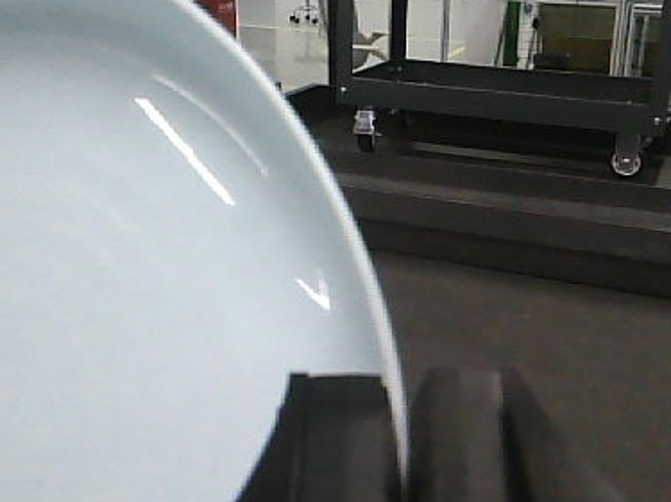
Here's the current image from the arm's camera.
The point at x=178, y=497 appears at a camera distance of 0.17 m.
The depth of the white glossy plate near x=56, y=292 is 0.18 m.
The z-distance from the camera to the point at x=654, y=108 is 1.66 m.
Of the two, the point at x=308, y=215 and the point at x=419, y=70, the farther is the point at x=419, y=70.
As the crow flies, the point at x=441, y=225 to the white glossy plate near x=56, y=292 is 0.91 m.
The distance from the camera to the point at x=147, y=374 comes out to 0.17 m.
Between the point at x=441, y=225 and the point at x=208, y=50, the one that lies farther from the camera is the point at x=441, y=225.
